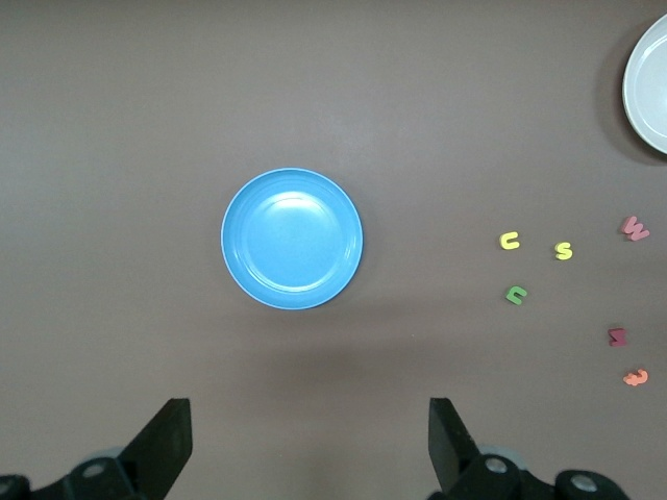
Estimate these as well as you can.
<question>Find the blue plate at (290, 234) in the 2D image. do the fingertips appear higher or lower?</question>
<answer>Lower.</answer>
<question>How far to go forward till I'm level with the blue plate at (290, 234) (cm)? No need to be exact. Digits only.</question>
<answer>42</answer>
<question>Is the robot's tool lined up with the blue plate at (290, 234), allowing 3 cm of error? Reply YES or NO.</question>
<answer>NO.</answer>
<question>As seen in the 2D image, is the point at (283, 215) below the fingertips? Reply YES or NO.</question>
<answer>NO.</answer>
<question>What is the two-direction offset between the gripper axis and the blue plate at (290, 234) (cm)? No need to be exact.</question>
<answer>6 left, 5 up</answer>
